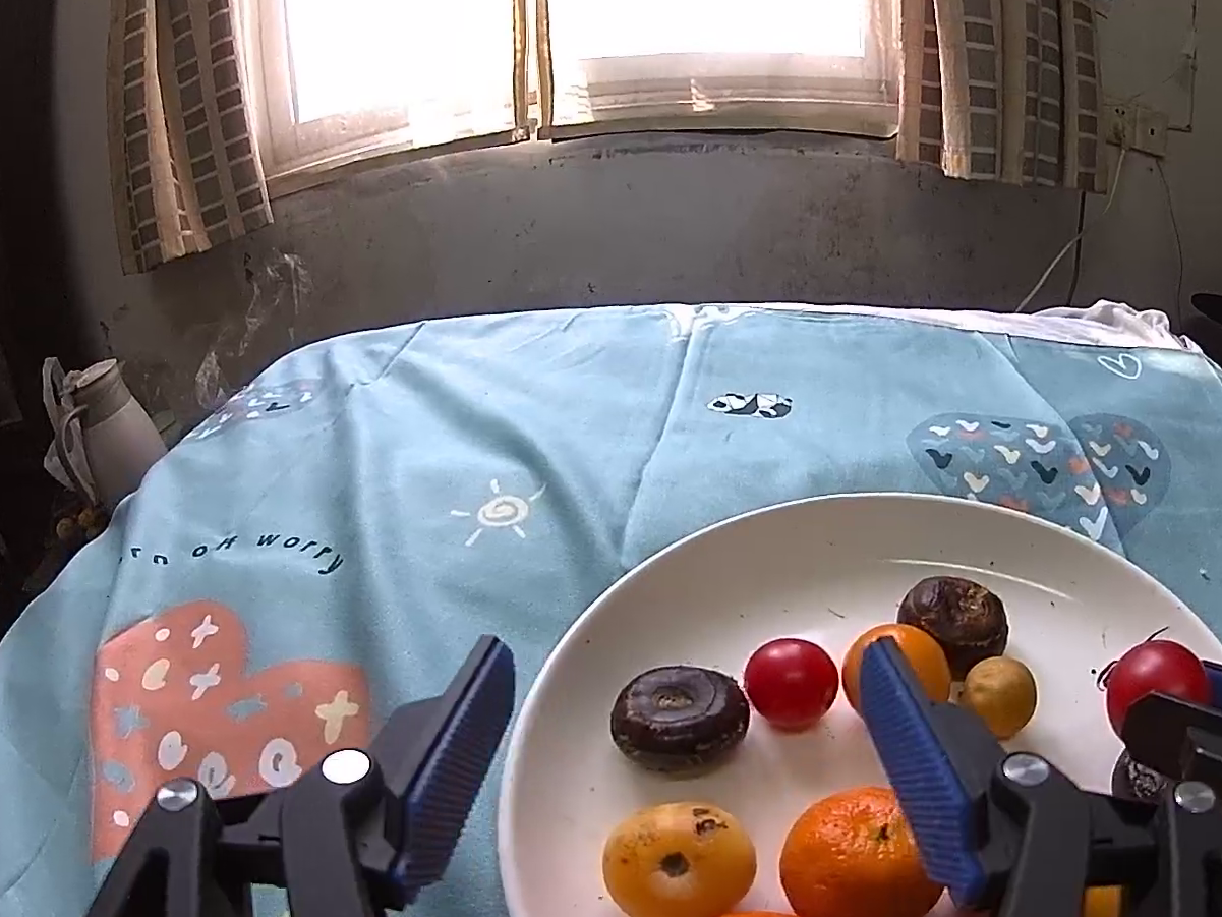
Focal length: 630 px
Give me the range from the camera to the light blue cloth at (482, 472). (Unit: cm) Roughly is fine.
about 32cm
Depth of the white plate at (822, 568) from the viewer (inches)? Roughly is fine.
about 10in
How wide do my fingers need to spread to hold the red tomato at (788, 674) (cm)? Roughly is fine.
about 3cm
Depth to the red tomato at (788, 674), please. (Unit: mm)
about 190mm
